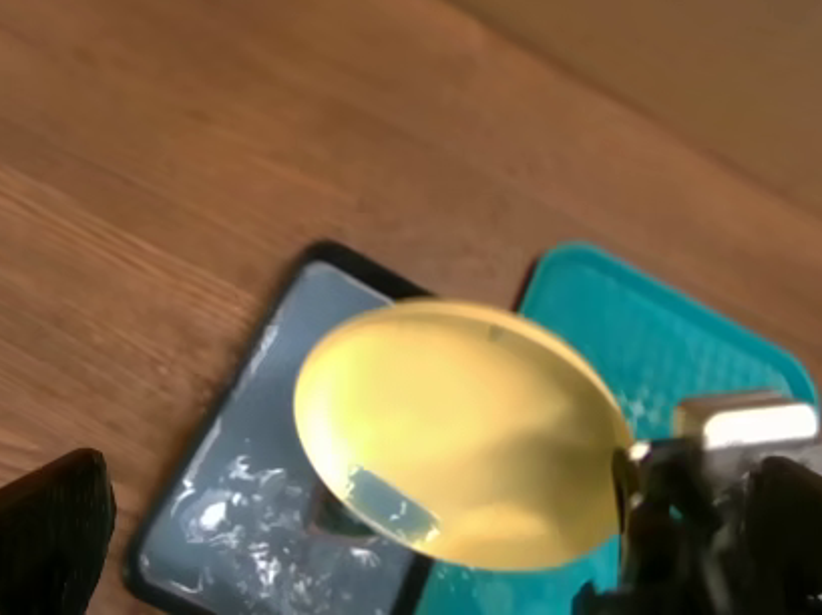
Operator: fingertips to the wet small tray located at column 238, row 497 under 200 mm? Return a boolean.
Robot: false
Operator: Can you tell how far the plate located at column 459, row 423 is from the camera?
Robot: 361 mm from the camera.
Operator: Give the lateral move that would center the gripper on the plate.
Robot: For the plate: 16 mm right.
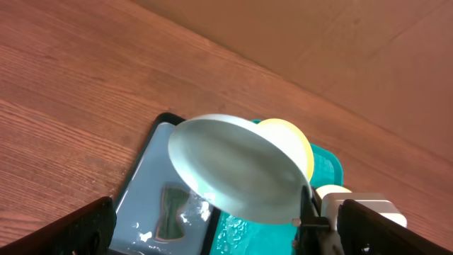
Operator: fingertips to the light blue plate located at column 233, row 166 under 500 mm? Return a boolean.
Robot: true
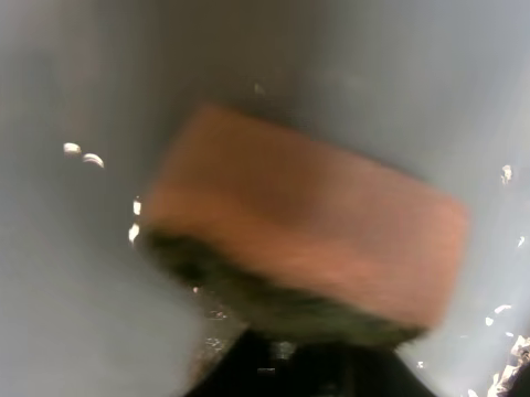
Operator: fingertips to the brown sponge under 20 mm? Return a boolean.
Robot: false
